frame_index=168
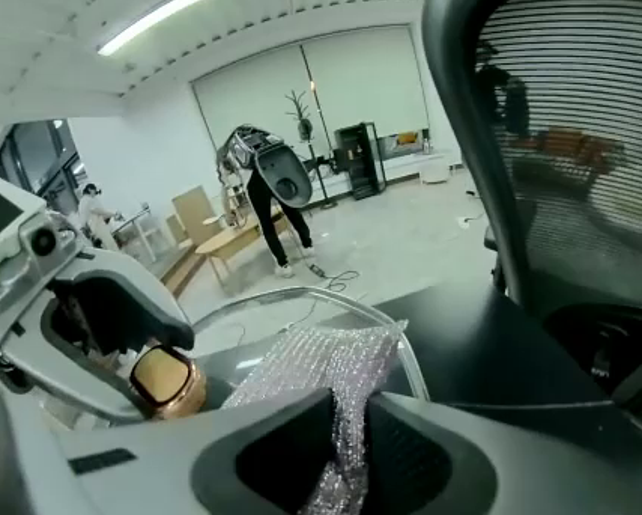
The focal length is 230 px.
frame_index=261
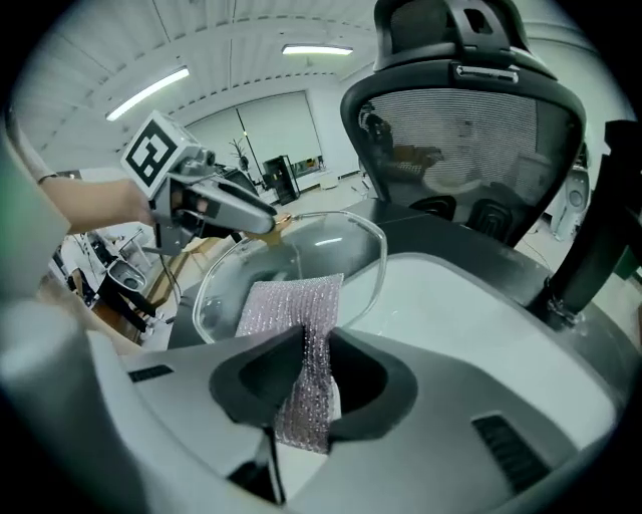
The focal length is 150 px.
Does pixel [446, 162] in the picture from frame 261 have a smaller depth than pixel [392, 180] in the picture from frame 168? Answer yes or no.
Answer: Yes
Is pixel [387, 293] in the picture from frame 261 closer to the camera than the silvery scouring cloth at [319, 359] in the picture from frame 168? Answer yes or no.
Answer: No
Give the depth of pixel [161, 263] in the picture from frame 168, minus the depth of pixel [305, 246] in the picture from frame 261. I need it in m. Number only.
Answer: 2.95
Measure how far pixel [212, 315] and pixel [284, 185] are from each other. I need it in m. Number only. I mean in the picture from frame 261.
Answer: 3.58
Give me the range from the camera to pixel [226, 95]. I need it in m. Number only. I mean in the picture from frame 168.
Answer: 3.12
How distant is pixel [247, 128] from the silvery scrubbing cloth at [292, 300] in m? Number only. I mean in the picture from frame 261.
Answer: 4.20
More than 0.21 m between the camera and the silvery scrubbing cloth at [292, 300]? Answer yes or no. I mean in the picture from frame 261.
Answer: No
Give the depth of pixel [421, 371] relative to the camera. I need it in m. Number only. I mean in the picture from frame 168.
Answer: 0.14
